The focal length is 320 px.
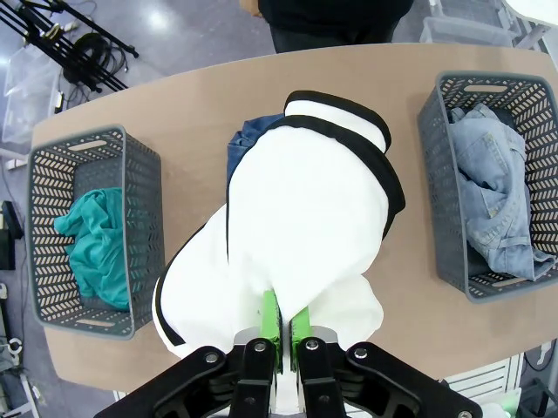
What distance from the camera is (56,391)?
57.23 inches

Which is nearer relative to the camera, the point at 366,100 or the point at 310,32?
the point at 366,100

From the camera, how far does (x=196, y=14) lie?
4.868 feet

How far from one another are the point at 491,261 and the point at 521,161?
0.513ft

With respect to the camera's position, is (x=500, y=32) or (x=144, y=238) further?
(x=500, y=32)

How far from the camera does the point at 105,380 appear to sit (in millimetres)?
509

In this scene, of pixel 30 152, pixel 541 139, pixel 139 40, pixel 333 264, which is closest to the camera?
pixel 333 264

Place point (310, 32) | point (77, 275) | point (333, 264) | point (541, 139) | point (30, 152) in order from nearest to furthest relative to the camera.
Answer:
point (333, 264)
point (541, 139)
point (30, 152)
point (77, 275)
point (310, 32)

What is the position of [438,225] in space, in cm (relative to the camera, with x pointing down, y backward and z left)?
(2.3, -43.4, -24.1)

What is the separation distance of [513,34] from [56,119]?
2.03 metres

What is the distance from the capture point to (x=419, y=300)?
45.5cm

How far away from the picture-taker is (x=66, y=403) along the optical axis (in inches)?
56.68

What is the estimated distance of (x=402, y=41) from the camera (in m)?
1.36

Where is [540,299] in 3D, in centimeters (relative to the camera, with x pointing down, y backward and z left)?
(16.7, -42.3, -49.1)

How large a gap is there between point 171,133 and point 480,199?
1.624ft

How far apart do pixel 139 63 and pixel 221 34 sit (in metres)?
0.48

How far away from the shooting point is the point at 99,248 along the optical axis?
1.430 ft

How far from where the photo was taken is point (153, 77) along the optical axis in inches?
58.33

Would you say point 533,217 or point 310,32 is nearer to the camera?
point 533,217

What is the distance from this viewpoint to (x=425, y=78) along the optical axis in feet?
1.55

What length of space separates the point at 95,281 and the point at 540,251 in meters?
0.76

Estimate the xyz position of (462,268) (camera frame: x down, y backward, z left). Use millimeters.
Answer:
(73, -341, -229)

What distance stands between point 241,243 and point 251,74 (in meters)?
0.44
